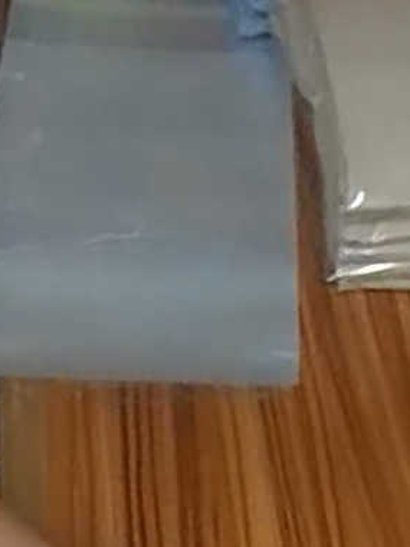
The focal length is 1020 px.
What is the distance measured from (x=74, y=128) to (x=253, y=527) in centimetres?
36.5

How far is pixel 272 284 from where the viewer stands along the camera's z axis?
0.70m

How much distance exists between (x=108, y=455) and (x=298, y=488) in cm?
12.0

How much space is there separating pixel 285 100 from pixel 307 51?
0.08 metres

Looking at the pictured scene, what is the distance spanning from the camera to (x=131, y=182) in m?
0.78

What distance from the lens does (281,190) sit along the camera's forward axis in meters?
0.77

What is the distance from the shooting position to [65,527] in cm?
60.8

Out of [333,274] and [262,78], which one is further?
[262,78]

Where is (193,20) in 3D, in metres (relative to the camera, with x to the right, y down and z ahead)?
(-0.009, -0.210, 0.890)

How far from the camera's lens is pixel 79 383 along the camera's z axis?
65.9 centimetres

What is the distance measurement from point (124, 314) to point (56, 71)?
265mm

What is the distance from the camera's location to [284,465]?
63.5cm

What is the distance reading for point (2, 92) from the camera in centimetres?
83.8

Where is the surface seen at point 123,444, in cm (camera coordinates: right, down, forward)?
(-5.2, 10.7, 63.5)

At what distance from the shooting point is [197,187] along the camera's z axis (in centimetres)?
77.1

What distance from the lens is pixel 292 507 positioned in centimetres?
61.6

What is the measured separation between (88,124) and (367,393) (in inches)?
12.67

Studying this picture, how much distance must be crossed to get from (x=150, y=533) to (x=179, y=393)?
95 mm

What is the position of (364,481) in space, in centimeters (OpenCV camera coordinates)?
(10.0, 13.0, 62.7)
